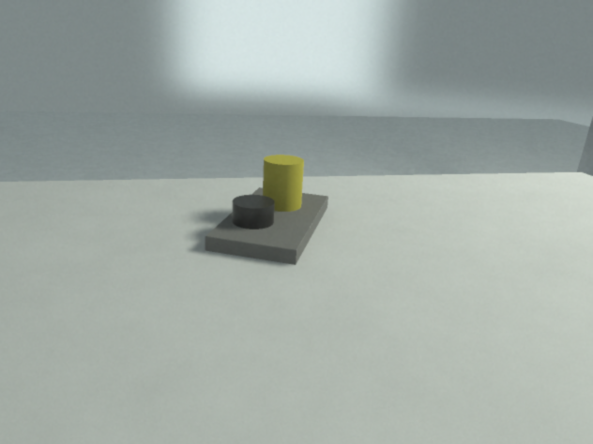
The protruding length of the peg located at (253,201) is 21 mm.
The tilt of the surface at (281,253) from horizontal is 89°.
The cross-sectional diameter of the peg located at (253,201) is 41 mm.
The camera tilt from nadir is 69°.
